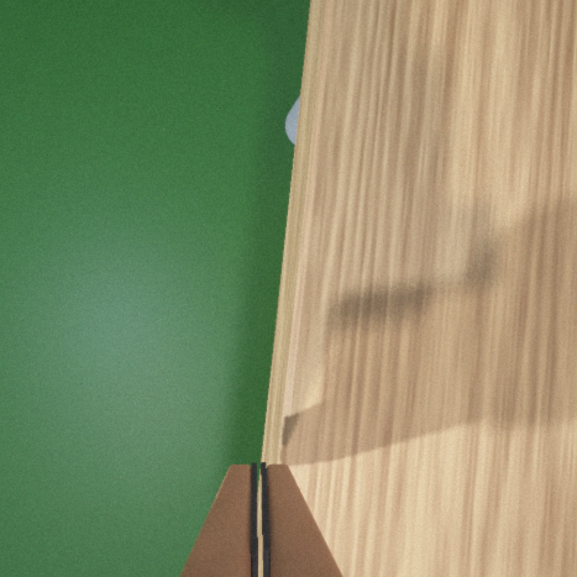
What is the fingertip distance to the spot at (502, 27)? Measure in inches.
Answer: 6.4 in
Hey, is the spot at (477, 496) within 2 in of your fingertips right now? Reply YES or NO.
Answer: NO
